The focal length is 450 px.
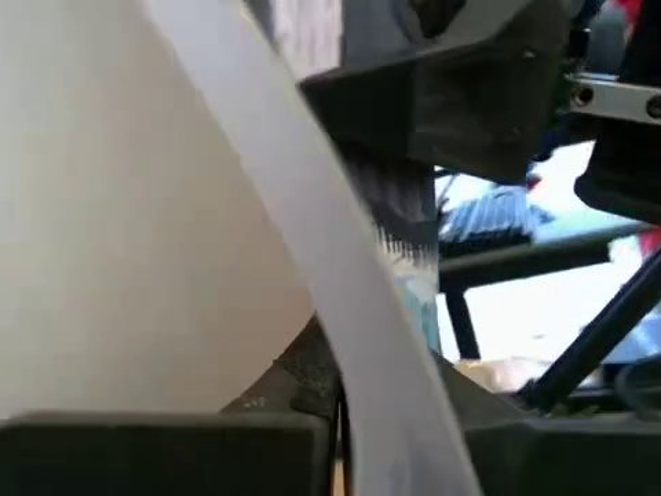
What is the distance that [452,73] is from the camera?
135mm

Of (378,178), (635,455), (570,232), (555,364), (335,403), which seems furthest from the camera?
(570,232)

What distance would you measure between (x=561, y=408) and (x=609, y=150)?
0.285 metres

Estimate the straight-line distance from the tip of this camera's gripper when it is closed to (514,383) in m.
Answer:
0.339

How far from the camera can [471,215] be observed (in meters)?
0.897

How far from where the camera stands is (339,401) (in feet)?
0.222

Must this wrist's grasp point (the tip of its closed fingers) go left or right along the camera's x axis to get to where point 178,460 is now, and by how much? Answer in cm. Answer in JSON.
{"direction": "left", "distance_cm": 1.7}

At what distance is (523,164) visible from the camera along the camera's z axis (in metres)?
0.144

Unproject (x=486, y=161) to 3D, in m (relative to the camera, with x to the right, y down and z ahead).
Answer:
(0.050, -0.028, 0.147)

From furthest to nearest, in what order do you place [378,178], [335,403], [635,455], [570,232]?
[570,232] > [378,178] > [335,403] > [635,455]

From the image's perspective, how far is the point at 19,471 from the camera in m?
0.036

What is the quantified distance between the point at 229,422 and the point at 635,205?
15.4cm

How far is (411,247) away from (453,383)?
81 millimetres

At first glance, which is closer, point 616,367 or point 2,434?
point 2,434

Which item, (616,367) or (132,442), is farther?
(616,367)

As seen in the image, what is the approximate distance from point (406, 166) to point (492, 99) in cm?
3.2

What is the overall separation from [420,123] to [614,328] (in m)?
0.283

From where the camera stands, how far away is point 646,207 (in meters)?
0.143

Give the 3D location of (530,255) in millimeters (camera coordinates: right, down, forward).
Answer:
(320, 12, 727)

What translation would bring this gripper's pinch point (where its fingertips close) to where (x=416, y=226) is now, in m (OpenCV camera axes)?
(0.023, -0.027, 0.037)

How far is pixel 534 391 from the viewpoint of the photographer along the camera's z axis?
36.7 centimetres

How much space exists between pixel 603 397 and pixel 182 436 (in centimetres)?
46.6

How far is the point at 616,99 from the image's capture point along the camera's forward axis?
13.7cm

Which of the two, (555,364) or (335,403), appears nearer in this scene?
(335,403)

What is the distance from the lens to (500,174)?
5.80 inches

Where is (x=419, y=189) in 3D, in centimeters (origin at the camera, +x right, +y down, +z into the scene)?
(2.9, -1.9, 14.7)

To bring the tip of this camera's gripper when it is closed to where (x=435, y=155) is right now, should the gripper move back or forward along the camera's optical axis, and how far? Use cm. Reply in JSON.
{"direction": "forward", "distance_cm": 3.4}
